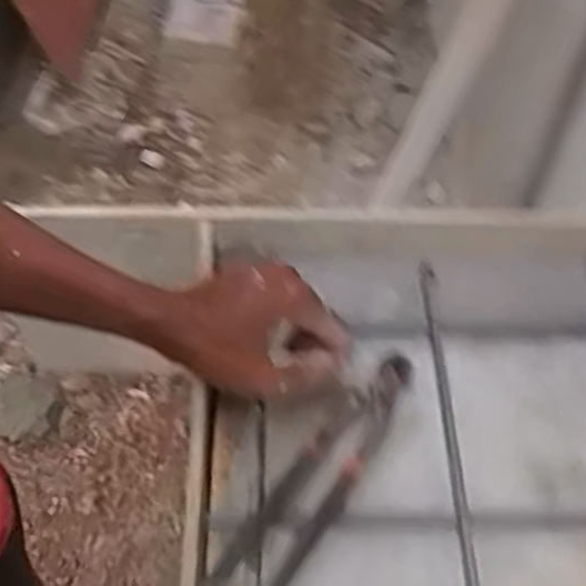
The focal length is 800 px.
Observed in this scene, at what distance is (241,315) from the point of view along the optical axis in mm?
538

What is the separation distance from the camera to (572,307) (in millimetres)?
640

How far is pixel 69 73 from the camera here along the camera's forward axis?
215.7 centimetres

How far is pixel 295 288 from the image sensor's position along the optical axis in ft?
1.803

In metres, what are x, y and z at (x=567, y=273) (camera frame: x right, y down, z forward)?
(0.230, -0.017, 0.653)

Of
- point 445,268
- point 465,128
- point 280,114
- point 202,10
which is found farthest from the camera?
point 202,10

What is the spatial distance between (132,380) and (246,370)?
115.7 cm

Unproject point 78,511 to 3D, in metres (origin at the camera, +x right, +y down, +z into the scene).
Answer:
(-0.382, 0.388, 1.488)

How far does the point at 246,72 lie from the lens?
2.197 m

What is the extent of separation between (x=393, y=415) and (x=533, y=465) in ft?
0.348

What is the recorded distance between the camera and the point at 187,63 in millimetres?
2195

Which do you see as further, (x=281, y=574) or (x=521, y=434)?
(x=521, y=434)

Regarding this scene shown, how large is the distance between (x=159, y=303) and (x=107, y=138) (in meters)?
1.642

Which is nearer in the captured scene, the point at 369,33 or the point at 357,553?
the point at 357,553

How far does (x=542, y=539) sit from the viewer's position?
1.768ft

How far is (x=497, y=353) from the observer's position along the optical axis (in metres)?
0.625

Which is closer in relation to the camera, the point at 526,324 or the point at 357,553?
the point at 357,553

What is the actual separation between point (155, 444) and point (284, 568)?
3.508 feet

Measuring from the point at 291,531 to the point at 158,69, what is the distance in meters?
1.875

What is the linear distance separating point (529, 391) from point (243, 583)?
10.03 inches

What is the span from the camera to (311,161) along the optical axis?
204.6 cm

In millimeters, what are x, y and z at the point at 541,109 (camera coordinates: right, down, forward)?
(497, -368, 1544)

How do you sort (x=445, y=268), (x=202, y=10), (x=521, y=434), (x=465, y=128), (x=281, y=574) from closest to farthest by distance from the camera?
(x=281, y=574)
(x=521, y=434)
(x=445, y=268)
(x=465, y=128)
(x=202, y=10)
